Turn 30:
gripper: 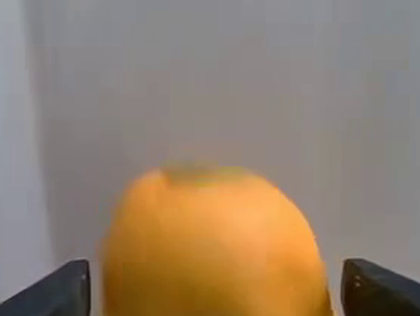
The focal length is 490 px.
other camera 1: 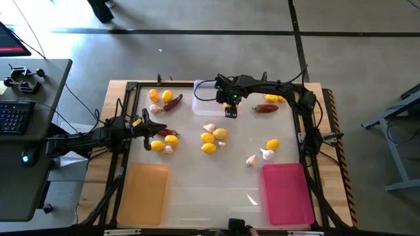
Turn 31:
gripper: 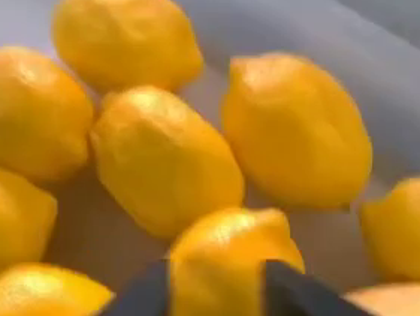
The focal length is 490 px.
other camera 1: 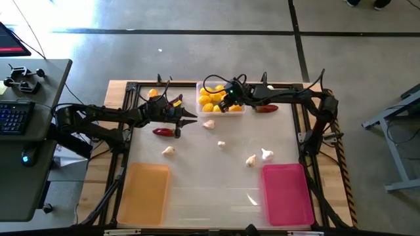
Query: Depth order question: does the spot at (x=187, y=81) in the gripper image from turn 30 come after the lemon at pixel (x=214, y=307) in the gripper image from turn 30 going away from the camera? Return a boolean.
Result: true
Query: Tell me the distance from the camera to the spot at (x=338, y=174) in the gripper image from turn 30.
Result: Approximately 6.2 inches.
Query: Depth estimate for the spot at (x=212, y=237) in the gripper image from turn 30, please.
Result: About 4.0 inches from the camera.
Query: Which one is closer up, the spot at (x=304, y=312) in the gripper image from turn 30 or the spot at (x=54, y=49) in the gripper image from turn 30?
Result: The spot at (x=304, y=312) in the gripper image from turn 30 is closer to the camera.
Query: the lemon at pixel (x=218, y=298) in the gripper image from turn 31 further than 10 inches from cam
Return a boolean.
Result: false
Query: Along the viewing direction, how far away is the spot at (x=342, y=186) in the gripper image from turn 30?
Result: Around 6.2 inches.
